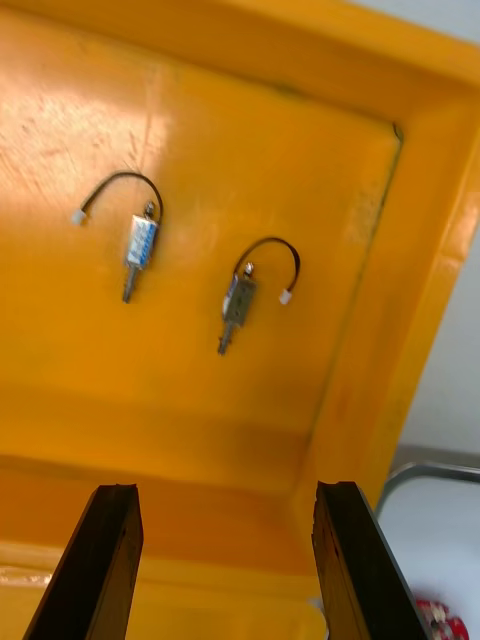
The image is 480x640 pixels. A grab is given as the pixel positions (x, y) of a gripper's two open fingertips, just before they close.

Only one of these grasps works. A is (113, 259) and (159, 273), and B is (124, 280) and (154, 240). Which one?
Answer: A

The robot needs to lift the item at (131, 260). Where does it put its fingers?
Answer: [[110, 254], [166, 268]]

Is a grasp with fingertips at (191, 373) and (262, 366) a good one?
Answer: No

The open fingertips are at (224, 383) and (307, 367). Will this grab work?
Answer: No

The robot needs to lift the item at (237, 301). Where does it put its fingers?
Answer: [[203, 304], [257, 322]]

